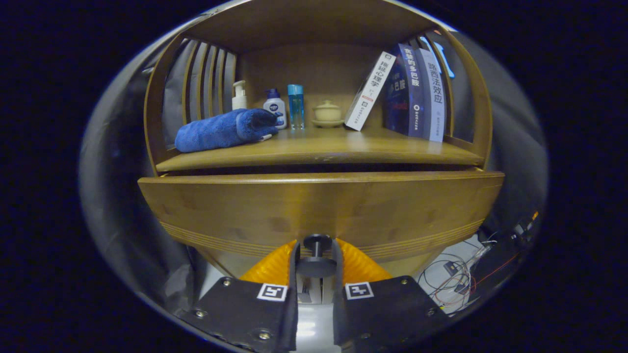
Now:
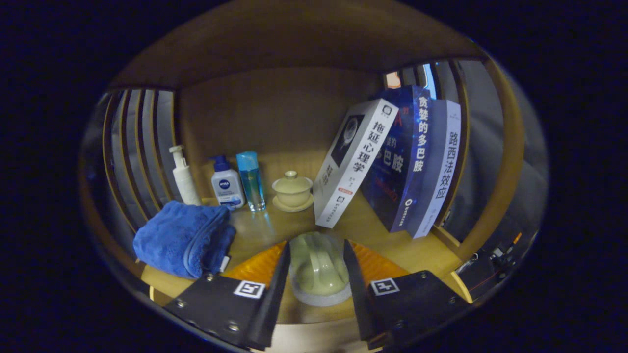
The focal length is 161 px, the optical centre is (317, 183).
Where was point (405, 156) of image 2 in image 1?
[405, 77]
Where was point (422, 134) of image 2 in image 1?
[411, 65]
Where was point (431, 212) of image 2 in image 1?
[436, 114]
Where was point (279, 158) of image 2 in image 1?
[318, 97]
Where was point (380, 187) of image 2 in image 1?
[396, 108]
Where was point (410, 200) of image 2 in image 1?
[417, 106]
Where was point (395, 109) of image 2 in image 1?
[393, 56]
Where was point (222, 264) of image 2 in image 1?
[263, 137]
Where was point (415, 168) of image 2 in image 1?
[413, 83]
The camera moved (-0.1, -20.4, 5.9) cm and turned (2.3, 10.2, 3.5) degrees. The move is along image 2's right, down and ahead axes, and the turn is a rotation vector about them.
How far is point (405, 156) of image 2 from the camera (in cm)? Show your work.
In image 1: (405, 77)
Lens distortion: too large to triangulate
Depth by eye ≈ 19.7 cm
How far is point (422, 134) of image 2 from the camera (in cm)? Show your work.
In image 1: (411, 65)
Lens distortion: too large to triangulate
Depth by eye ≈ 17.2 cm
